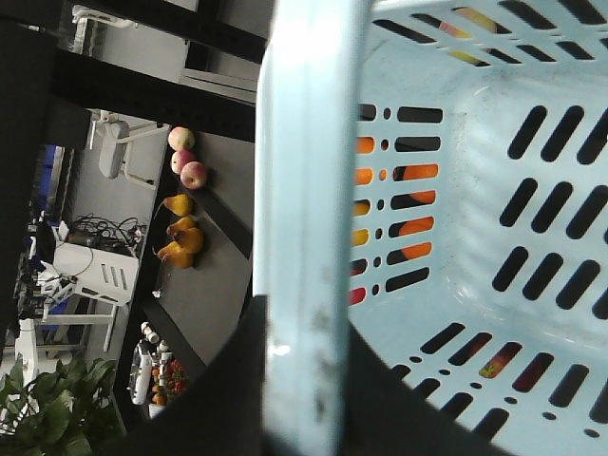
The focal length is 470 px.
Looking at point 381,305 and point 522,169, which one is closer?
point 522,169

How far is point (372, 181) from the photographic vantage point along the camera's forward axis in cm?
29.0

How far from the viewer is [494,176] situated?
0.29 m

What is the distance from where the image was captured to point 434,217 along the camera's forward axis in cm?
32.1

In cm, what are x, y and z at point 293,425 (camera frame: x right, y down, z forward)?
(0.0, 3.3, 7.3)

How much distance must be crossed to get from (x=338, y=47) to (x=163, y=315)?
1.55m

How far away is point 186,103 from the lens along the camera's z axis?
756 mm

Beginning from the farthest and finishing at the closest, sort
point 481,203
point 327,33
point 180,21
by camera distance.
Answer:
1. point 180,21
2. point 481,203
3. point 327,33

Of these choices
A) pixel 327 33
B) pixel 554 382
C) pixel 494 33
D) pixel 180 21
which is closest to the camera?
pixel 327 33

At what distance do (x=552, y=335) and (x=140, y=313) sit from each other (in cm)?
152.8

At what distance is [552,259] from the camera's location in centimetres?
27.1

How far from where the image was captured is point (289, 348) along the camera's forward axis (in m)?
0.07

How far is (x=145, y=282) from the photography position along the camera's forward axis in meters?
1.60

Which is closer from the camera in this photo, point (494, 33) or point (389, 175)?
point (494, 33)

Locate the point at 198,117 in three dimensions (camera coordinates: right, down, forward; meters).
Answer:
(-0.155, -0.147, 0.760)

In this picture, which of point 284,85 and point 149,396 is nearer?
point 284,85

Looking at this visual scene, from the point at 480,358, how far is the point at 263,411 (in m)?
0.24

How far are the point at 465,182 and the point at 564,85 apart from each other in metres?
0.08

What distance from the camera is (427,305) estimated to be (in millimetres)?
315

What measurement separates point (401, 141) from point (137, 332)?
4.992 feet

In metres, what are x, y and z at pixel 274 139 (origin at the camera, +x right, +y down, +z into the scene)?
(-0.003, -0.011, 0.076)

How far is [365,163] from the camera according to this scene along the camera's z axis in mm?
286

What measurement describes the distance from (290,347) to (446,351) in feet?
0.80
